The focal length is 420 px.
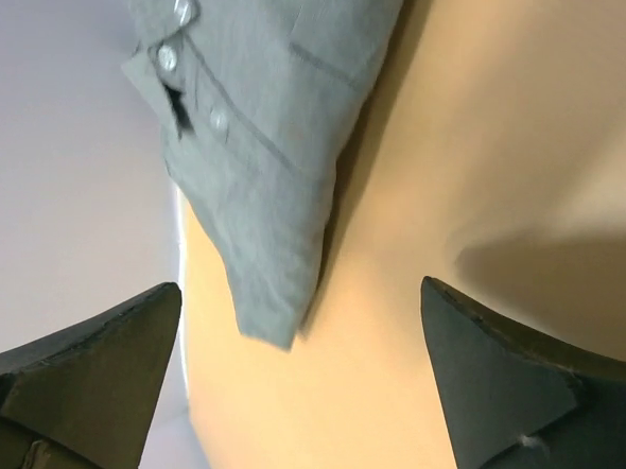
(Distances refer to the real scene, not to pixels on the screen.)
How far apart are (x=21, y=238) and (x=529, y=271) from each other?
1.335ft

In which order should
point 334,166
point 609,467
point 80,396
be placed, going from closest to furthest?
point 609,467 → point 80,396 → point 334,166

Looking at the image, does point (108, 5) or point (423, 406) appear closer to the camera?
point (423, 406)

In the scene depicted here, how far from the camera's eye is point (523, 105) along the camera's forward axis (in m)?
0.115

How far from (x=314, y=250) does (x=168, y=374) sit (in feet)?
2.225

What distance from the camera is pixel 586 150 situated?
4.12 inches

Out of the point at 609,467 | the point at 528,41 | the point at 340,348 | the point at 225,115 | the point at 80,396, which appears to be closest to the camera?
the point at 609,467

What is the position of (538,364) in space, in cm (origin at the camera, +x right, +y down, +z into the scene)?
(4.1, 2.3, 7.5)

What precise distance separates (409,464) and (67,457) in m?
0.186

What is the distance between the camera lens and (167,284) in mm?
140

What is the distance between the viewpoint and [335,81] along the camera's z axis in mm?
137

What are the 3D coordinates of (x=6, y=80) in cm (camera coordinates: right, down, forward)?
(-20.2, -10.2, 27.5)

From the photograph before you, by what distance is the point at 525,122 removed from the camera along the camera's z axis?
0.378 feet

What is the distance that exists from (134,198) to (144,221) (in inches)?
1.48

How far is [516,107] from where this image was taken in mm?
116

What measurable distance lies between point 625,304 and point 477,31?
84 mm

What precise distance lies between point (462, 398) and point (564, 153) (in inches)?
2.76

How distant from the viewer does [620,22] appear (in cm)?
9.2

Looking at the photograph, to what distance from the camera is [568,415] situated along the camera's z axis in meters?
0.064

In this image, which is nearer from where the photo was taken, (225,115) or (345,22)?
(345,22)

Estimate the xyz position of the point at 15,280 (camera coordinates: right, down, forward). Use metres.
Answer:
(-0.288, 0.045, 0.401)

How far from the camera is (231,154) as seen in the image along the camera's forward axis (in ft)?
0.690
